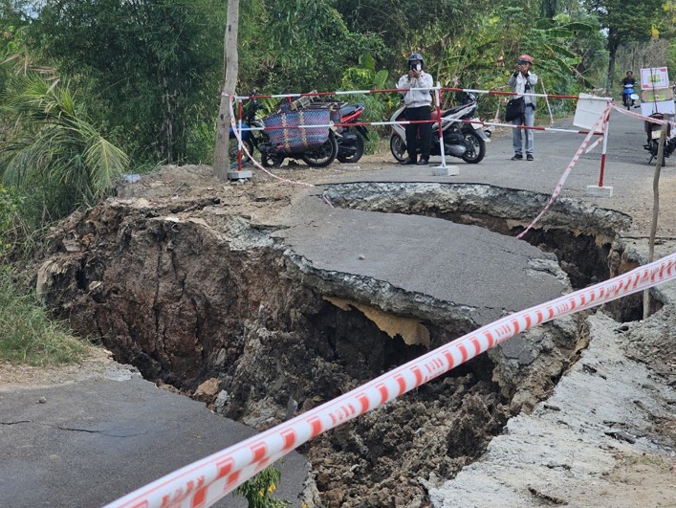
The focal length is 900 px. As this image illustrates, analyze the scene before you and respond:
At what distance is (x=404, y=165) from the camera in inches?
497

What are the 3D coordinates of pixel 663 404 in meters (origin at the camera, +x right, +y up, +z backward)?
(2.07, -0.96, -5.74)

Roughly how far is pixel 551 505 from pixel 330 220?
5542 millimetres

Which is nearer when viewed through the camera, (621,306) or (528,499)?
(528,499)

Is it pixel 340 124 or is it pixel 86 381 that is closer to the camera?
pixel 86 381

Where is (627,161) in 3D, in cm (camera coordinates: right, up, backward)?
(443, 142, -1363)

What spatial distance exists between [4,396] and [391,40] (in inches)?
526

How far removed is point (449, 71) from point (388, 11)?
6.51ft

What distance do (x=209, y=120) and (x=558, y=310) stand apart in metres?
10.3

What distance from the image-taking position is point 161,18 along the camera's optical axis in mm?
12607

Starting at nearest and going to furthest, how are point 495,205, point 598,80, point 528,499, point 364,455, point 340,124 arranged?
point 528,499 < point 364,455 < point 495,205 < point 340,124 < point 598,80

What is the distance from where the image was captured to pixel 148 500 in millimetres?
2375

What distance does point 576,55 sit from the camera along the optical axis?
25275 mm

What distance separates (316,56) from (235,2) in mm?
6418

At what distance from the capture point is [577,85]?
88.3ft

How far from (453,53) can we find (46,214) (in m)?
10.7

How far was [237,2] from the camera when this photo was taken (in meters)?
11.2

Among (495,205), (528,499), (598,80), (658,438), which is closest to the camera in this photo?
(528,499)

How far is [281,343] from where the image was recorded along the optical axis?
27.9 ft

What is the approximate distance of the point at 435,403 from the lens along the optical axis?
22.8 feet

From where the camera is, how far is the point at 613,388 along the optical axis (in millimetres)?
5812

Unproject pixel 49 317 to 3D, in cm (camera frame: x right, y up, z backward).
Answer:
(-312, -68, -975)

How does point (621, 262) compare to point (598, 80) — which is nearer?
point (621, 262)
